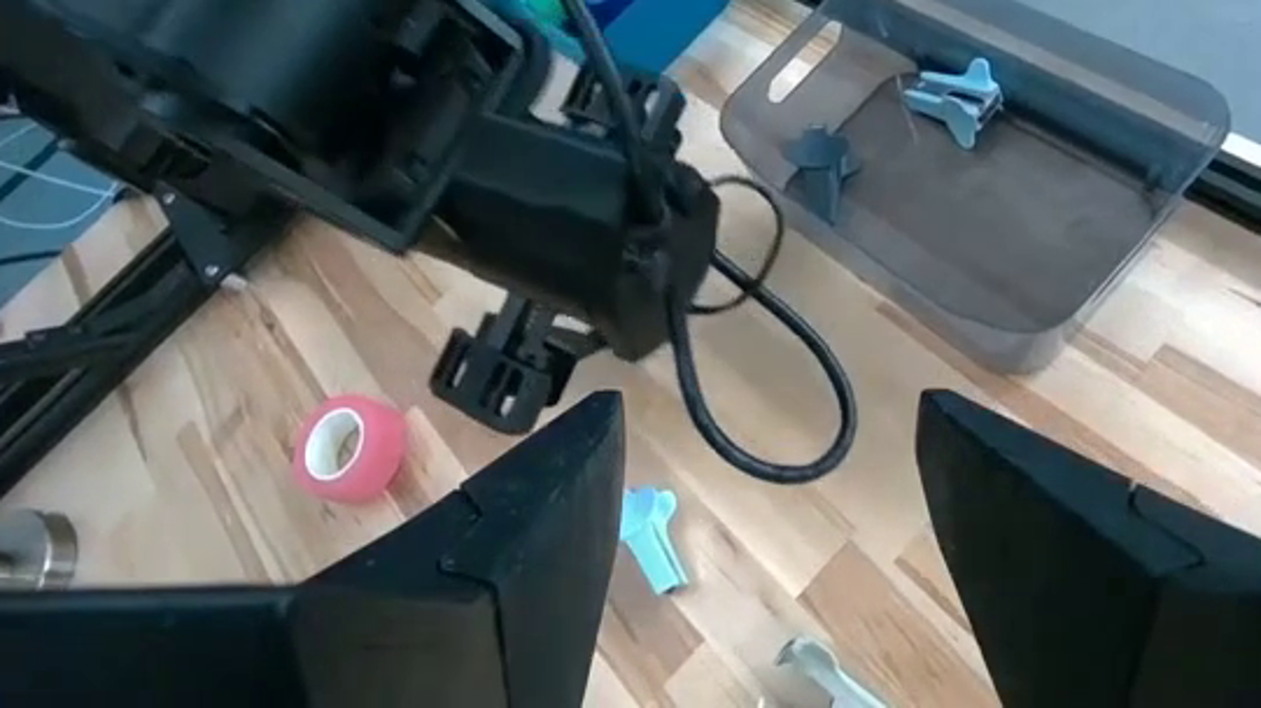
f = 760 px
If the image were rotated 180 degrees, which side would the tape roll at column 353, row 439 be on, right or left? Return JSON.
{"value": "right"}
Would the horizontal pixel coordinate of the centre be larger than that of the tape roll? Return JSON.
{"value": "yes"}
